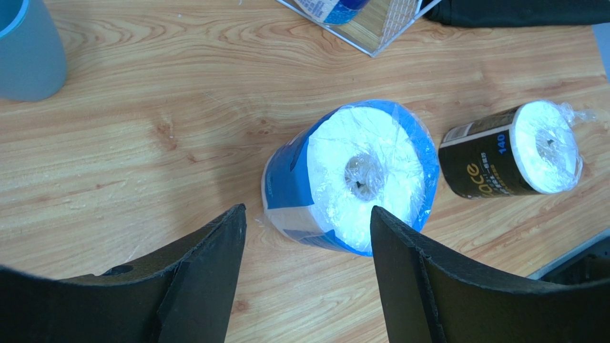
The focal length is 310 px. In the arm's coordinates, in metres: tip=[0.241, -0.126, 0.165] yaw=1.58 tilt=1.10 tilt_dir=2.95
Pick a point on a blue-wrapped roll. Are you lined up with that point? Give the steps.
Blue-wrapped roll: pixel (358, 178)
Where the gripper would land if lowered straight down: (247, 221)
Offset right in the picture ≈ 0.053 m
Offset up in the picture ≈ 0.028 m
Picture right, in the arm's axes = (cos(yaw), sin(yaw)) = (cos(1.58), sin(1.58)) = (-0.009, 1.000)
Picture up, in the arm's axes = (-sin(yaw), cos(yaw)) = (-1.000, -0.009)
Move = offset right * picture right + offset up * picture up = 0.053 * (-0.009, 1.000) + 0.028 * (-1.000, -0.009) = (-0.028, 0.053) m
Goal = tip + move = (0.241, -0.126) + (-0.028, 0.053) = (0.213, -0.073) m
Length of the move = sqrt((-0.028)^2 + 0.053^2) = 0.060 m
Lined up (within 0.02 m)? 0.060 >= 0.02, so no
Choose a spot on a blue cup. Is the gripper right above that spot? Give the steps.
Blue cup: pixel (25, 46)
Where the gripper would land if lowered straight down: (247, 221)
Offset right in the picture ≈ -0.148 m
Offset up in the picture ≈ 0.093 m
Picture right, in the arm's axes = (cos(yaw), sin(yaw)) = (cos(1.58), sin(1.58)) = (-0.009, 1.000)
Picture up, in the arm's axes = (-sin(yaw), cos(yaw)) = (-1.000, -0.009)
Move = offset right * picture right + offset up * picture up = -0.148 * (-0.009, 1.000) + 0.093 * (-1.000, -0.009) = (-0.092, -0.149) m
Goal = tip + move = (0.241, -0.126) + (-0.092, -0.149) = (0.149, -0.275) m
Length of the move = sqrt((-0.092)^2 + (-0.149)^2) = 0.175 m
Lined up (within 0.02 m)? 0.175 >= 0.02, so no
